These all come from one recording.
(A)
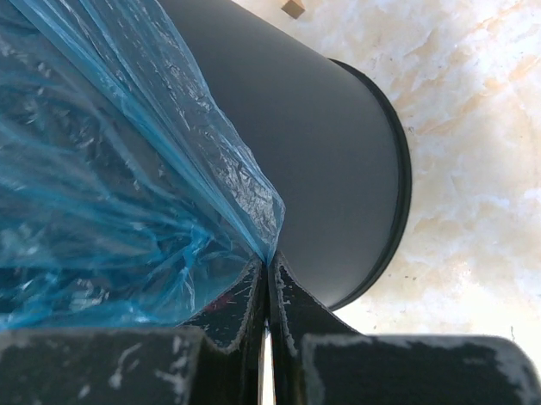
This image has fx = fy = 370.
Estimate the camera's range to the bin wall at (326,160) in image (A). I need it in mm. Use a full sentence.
Measured from the camera, the bin wall at (326,160) in image (A) is 199 millimeters away.
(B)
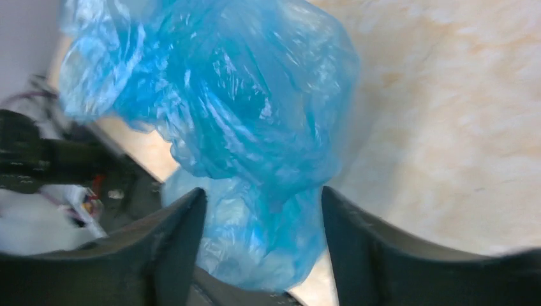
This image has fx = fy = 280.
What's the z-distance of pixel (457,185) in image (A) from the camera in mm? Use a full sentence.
The z-distance from the camera to pixel (457,185) in image (A) is 250 millimeters.
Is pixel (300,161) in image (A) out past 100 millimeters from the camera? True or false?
true
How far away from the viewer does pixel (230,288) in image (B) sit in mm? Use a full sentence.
The depth at pixel (230,288) in image (B) is 280 millimeters.
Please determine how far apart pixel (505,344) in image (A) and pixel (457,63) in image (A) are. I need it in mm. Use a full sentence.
Pixel (505,344) in image (A) and pixel (457,63) in image (A) sit about 268 millimeters from each other.
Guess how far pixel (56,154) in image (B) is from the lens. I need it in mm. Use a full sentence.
The depth at pixel (56,154) in image (B) is 348 millimeters.
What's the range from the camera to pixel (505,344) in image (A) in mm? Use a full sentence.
The estimated depth of pixel (505,344) in image (A) from the camera is 33 millimeters.
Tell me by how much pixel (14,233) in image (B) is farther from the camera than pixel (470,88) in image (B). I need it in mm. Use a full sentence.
Depth-wise, pixel (14,233) in image (B) exceeds pixel (470,88) in image (B) by 334 millimeters.
